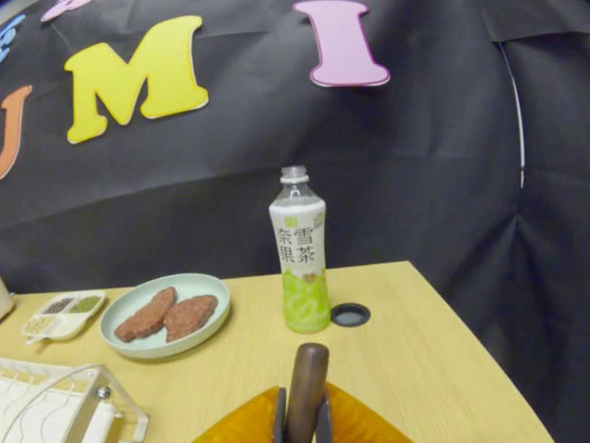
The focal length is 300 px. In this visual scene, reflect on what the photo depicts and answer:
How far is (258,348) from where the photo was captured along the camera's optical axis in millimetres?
313

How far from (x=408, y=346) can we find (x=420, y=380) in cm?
6.1

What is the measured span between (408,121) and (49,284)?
38.42 inches

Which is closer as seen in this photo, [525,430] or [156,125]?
[525,430]

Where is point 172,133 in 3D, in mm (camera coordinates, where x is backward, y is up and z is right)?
(-532, 207, -237)

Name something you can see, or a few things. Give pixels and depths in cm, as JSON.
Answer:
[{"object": "spoon handle", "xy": [305, 393], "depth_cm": 9.9}]

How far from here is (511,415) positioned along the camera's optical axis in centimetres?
15.6

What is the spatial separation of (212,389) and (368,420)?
21.7cm

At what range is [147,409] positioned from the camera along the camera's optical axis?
0.690 ft

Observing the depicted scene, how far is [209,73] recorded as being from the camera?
0.502 m

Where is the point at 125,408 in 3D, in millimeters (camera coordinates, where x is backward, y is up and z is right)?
(-202, -201, -174)

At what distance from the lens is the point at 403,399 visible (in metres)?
0.210

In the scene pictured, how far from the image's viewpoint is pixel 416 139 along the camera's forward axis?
1.806 feet

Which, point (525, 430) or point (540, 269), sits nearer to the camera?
point (525, 430)

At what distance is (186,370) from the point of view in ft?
0.898

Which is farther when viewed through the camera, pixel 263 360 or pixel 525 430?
pixel 263 360

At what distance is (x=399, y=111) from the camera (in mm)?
536

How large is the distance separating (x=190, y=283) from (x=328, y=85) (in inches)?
19.07
